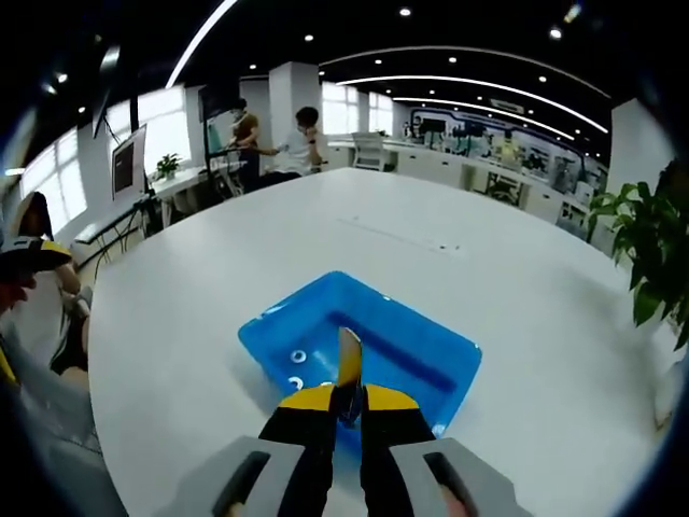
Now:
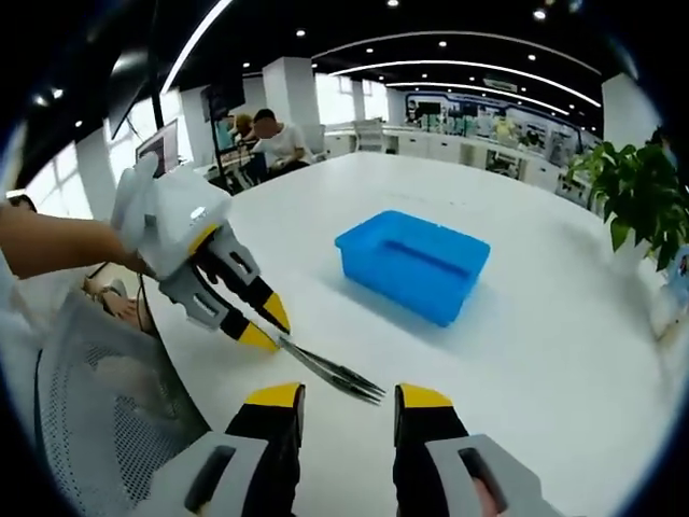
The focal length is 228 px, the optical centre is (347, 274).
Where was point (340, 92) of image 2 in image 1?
[346, 102]
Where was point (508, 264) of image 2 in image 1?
[505, 355]
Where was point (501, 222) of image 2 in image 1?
[503, 277]
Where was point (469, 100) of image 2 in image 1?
[475, 120]
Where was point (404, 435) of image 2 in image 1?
on the gripper
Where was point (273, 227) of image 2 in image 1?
[214, 266]
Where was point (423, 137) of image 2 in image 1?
[424, 154]
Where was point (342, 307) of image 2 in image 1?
[247, 416]
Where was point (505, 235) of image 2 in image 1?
[507, 300]
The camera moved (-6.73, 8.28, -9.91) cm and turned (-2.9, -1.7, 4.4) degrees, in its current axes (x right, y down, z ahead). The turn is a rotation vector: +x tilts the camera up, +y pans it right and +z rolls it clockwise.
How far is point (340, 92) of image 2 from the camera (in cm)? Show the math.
In image 1: (346, 102)
Lens distortion: too large to triangulate
Estimated depth ≈ 396.2 cm
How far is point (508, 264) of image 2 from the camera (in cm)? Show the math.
In image 1: (505, 355)
Lens distortion: too large to triangulate
Estimated depth ≈ 29.8 cm
